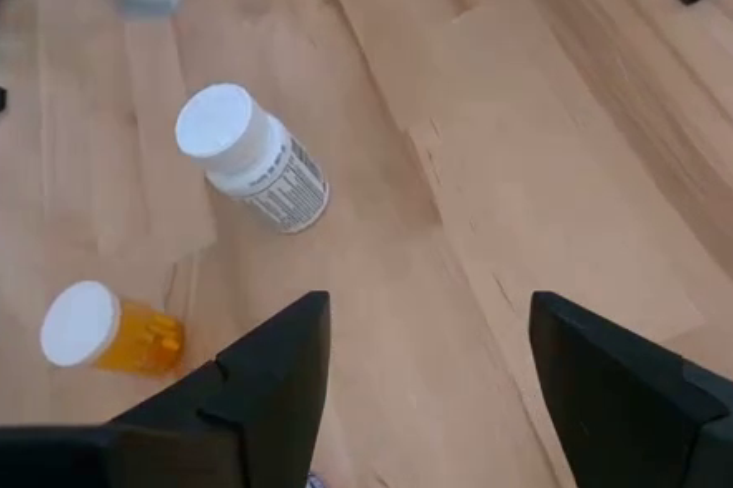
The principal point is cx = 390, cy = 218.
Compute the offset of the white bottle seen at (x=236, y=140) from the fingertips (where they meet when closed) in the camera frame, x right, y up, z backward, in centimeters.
(-8.2, 5.6, -15.1)
